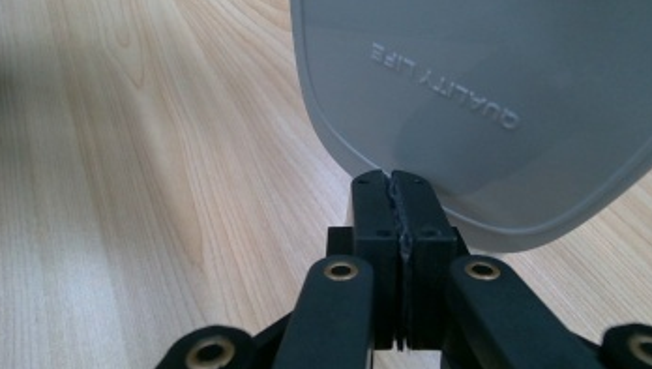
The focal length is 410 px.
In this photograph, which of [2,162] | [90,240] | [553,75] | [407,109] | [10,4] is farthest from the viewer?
[10,4]

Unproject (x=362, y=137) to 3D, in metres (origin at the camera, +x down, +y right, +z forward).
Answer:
(-0.014, 0.011, 0.120)

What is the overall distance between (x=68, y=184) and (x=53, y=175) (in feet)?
0.04

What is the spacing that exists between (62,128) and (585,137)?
10.98 inches

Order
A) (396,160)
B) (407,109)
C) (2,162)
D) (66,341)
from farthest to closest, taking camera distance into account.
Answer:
(2,162) > (66,341) > (396,160) > (407,109)

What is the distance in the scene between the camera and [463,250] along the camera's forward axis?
0.272ft

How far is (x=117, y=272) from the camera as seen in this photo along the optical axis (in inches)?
8.01

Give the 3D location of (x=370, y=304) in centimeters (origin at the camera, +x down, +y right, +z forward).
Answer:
(1.9, 0.7, 6.3)

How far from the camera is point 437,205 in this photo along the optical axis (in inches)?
3.52

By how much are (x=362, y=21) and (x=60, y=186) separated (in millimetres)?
214

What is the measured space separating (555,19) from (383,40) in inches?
1.35

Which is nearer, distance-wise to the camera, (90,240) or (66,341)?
(66,341)

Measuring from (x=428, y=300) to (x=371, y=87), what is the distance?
0.162 ft

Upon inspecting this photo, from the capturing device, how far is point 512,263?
21.1 cm

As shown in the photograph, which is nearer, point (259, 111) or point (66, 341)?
point (66, 341)

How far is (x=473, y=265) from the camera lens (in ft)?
0.23

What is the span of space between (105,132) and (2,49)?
118 millimetres

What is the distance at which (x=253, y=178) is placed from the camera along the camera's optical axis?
0.24m

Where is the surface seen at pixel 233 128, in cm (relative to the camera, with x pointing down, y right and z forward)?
(-3.6, -5.8, 26.2)

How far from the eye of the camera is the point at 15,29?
1.018 ft

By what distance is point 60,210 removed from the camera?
223mm

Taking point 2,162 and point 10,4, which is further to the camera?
point 10,4

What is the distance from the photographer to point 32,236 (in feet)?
0.70
